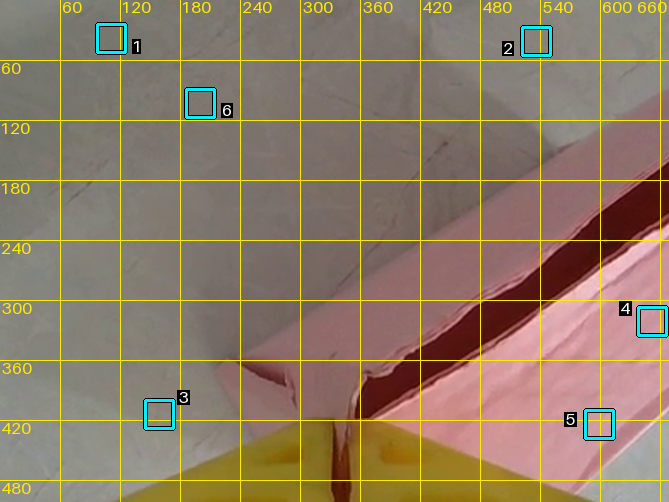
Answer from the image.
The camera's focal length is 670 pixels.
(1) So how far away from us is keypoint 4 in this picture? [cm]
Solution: 13.7
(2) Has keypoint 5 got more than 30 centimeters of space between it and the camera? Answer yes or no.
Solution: no
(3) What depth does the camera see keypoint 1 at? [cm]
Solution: 20.7
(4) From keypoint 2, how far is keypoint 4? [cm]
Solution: 15.9
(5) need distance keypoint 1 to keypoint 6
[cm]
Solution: 3.4
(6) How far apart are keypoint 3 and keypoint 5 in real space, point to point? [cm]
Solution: 12.8
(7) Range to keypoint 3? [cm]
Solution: 20.6
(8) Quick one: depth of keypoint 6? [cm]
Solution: 21.5
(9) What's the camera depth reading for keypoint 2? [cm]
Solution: 26.1
